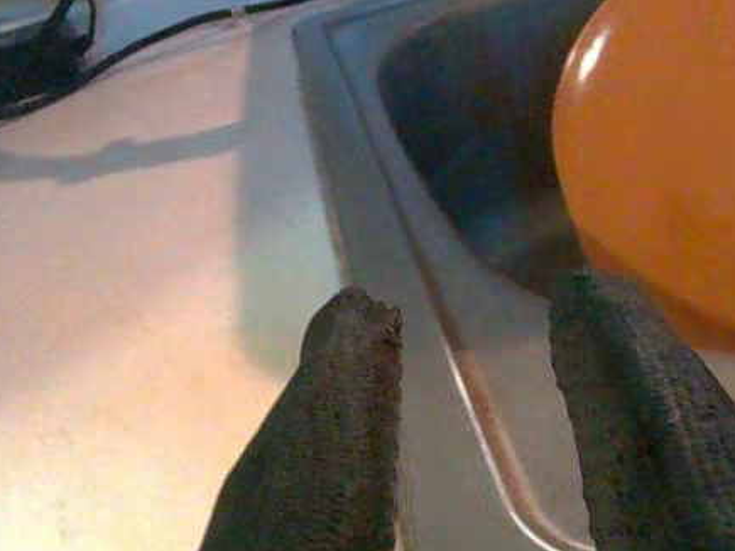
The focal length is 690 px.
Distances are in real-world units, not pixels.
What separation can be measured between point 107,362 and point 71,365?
12 millimetres

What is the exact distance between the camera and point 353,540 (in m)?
0.06

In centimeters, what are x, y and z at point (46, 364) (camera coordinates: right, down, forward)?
(-9.6, 2.7, 21.4)

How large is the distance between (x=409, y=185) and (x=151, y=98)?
0.689 ft

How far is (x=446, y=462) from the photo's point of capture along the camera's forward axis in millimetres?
133

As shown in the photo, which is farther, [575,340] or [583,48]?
[583,48]

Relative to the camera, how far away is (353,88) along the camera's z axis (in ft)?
1.10

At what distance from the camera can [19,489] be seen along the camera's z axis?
17.6 centimetres

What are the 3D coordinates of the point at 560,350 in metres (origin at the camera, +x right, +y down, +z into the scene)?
(0.027, 0.011, 0.094)

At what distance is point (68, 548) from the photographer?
0.16 m

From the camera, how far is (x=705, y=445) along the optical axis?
0.06 m

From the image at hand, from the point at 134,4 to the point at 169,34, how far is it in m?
0.03

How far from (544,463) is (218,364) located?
100 millimetres

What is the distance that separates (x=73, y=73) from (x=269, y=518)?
17.40 inches

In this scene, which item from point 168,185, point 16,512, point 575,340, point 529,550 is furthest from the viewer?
point 168,185

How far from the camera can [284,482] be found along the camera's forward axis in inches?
2.53

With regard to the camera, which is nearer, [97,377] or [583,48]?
[97,377]

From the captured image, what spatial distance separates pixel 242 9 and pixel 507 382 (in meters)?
0.39

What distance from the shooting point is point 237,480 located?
6.7 centimetres

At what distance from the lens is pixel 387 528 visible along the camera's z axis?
68 millimetres

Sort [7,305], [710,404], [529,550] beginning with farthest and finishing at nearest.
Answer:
[7,305]
[529,550]
[710,404]

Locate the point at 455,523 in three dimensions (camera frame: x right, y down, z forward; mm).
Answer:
(16, 45, 122)

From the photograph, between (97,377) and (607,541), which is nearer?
(607,541)
